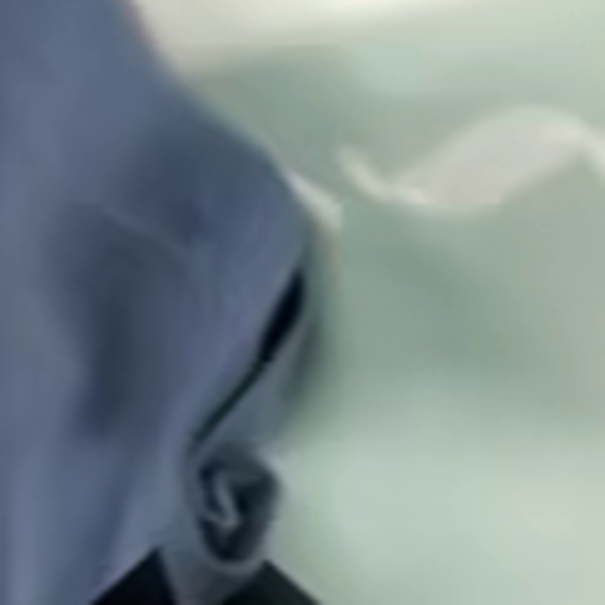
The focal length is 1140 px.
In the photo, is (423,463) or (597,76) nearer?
(597,76)

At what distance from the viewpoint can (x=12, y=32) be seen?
152 millimetres

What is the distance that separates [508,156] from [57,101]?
0.061m

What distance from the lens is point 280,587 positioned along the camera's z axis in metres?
0.168

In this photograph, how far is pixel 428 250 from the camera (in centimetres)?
14.9

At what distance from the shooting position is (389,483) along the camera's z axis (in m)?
0.168

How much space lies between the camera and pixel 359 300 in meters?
0.156

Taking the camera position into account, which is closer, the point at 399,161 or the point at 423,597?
the point at 399,161

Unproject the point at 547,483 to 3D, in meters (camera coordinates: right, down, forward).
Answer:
(0.033, 0.025, 0.159)

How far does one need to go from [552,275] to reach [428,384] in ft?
0.079

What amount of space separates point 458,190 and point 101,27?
5.1 cm

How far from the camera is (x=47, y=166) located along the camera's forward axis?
159 millimetres

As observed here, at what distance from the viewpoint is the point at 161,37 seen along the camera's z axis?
14.8 centimetres

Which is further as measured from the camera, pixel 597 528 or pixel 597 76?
pixel 597 528

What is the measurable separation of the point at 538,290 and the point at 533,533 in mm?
38

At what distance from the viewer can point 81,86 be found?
0.153 metres

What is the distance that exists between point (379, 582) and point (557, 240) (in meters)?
0.065

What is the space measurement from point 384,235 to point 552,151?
0.080 feet

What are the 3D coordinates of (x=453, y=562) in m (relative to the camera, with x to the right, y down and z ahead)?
(0.022, 0.039, 0.170)

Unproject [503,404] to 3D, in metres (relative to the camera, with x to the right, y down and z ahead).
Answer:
(0.027, 0.014, 0.155)

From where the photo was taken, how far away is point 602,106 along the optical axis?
0.434ft
